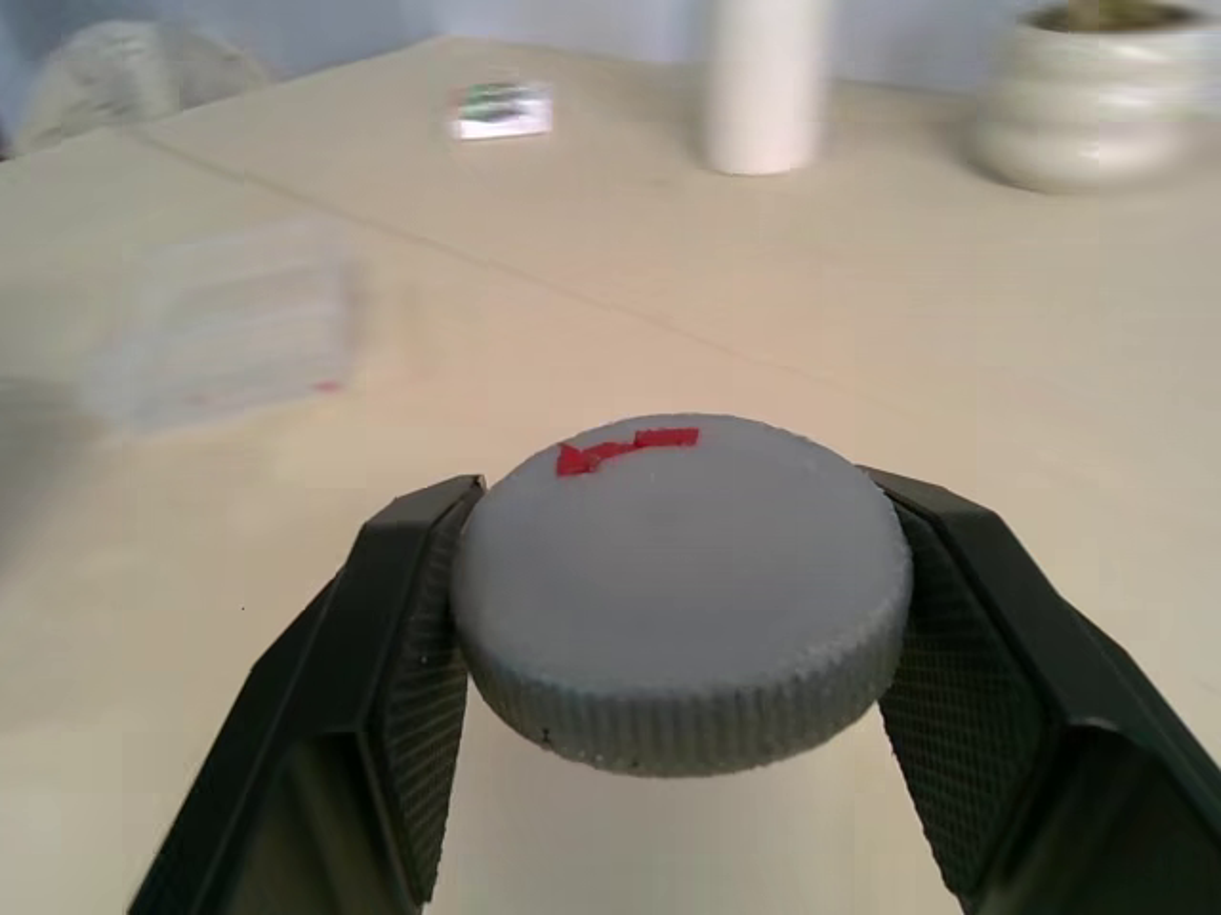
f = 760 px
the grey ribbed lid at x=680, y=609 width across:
1.7 in
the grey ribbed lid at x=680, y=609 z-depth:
2.7 in
